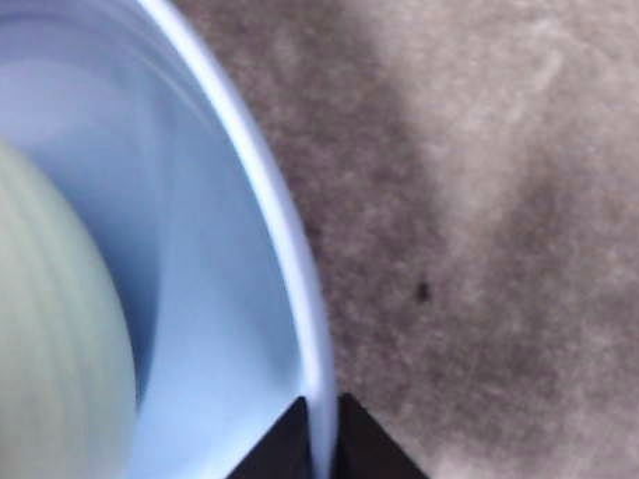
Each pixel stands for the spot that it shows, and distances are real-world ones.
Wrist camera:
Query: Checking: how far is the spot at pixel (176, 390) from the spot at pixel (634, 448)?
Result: 95 millimetres
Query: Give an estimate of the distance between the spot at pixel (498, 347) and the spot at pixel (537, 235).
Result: 21 millimetres
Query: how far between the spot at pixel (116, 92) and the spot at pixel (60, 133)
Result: 22 millimetres
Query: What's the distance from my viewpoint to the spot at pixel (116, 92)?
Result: 143 millimetres
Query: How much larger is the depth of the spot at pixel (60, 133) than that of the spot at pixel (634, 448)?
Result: 53 millimetres
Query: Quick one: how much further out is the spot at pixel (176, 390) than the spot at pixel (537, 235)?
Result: 40 millimetres
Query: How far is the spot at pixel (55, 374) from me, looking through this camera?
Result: 100 millimetres
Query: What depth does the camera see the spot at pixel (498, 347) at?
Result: 111 millimetres
